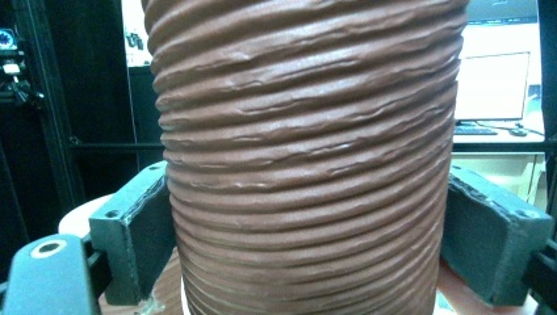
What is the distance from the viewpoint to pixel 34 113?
3.794ft

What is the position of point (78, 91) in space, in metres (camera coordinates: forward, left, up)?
(1.195, 0.841, 0.278)

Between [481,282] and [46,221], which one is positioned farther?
[46,221]

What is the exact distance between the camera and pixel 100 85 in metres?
1.184

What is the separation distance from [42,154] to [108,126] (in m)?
0.301

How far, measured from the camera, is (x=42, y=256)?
0.193ft

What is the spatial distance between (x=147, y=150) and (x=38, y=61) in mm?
516

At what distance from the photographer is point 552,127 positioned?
1031mm

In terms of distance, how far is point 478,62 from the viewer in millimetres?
1634

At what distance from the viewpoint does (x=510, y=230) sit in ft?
0.207

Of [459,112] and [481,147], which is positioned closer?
[481,147]

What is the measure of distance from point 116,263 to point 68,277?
0.044ft

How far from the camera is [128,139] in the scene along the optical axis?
4.026 feet

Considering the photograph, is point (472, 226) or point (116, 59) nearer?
point (472, 226)

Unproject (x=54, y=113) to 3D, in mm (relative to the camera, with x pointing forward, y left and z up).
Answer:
(1163, 916, 179)

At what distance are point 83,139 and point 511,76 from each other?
2.215 metres

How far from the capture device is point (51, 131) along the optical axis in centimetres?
118.7

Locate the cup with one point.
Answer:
(309, 150)
